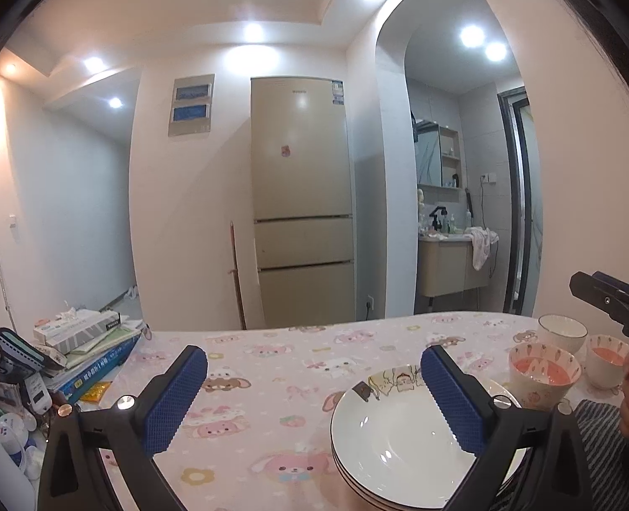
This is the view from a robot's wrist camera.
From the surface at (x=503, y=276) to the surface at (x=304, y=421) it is 2.26 metres.
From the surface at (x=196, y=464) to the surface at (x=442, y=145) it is 2.56 metres.
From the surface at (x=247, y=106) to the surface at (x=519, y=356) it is 1.97 metres.
